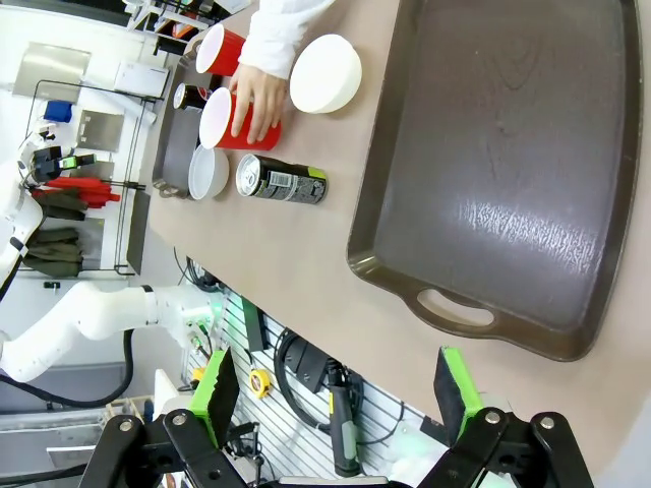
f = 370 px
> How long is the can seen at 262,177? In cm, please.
Somewhere around 12.2 centimetres.
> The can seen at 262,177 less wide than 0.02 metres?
nope
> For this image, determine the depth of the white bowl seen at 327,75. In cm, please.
Its depth is about 43.7 centimetres.
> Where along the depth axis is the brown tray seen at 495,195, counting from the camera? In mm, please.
The camera is 331 millimetres from the brown tray seen at 495,195.
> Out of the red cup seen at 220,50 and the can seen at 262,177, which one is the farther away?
The farther one is the red cup.
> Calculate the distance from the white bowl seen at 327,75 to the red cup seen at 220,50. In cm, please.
Close to 24.8 centimetres.
